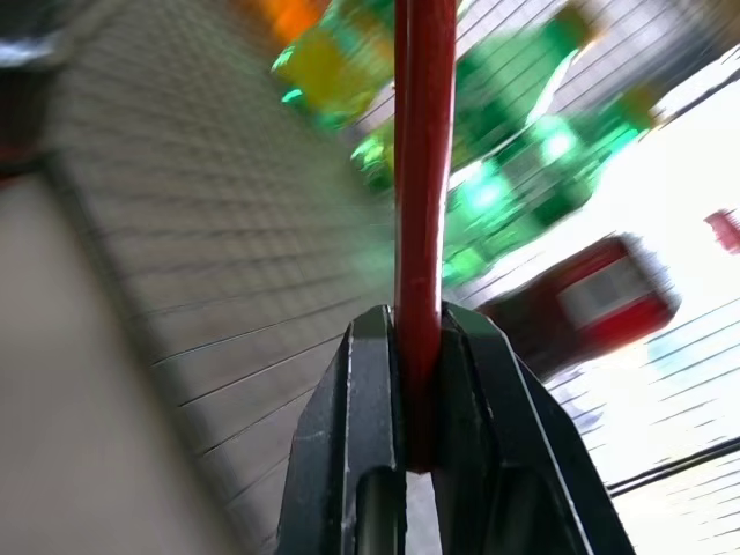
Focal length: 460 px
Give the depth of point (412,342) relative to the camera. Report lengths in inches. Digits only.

2.9

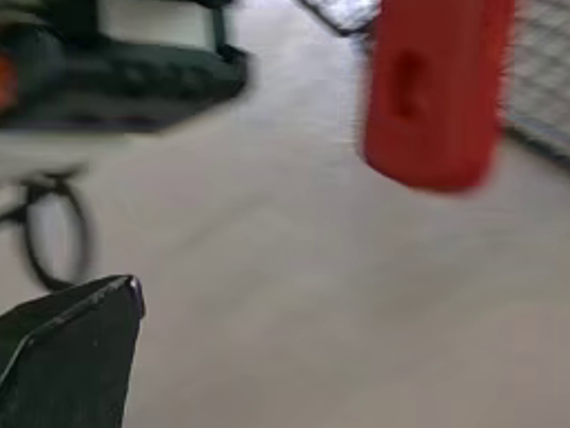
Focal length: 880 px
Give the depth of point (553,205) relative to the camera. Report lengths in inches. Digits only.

9.7

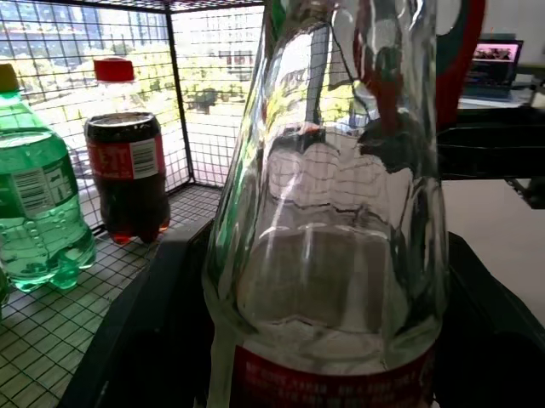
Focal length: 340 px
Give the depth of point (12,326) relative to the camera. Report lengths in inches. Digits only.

9.0

